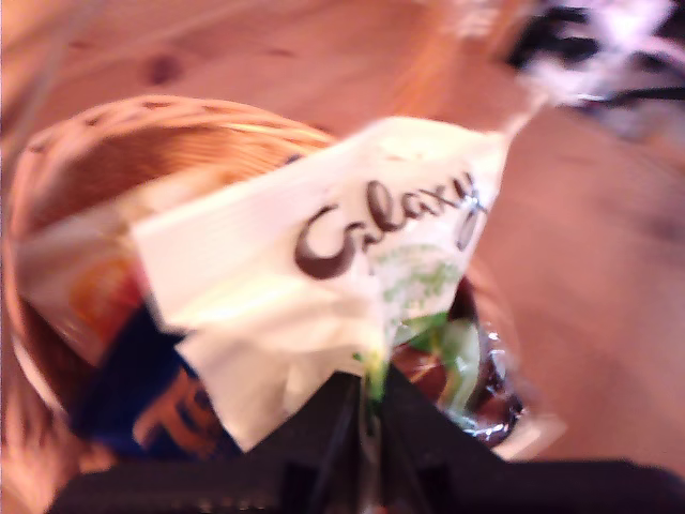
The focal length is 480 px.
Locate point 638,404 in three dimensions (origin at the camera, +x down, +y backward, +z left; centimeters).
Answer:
(9.3, -32.1, -19.0)

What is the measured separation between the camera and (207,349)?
0.340 feet

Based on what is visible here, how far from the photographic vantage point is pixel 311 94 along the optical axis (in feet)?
1.391

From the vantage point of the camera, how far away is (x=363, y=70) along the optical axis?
45.9cm

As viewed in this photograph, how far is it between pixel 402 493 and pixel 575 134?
1.537 ft

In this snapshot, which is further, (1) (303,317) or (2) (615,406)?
(2) (615,406)

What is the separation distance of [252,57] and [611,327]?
14.54 inches

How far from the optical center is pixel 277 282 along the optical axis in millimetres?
104

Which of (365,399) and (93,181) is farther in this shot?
(93,181)

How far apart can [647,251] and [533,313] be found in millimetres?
138

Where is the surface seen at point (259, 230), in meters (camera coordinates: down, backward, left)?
(-0.007, -0.104, 0.019)

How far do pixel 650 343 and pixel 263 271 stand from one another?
13.61 inches

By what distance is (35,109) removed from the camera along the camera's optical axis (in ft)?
1.156

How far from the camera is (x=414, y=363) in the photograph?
13.0 centimetres

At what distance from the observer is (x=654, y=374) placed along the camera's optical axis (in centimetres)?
33.7

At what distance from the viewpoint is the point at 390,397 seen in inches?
4.06

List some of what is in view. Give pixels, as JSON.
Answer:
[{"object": "dark blue bag", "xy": [150, 395]}]

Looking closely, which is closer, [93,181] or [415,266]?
[415,266]
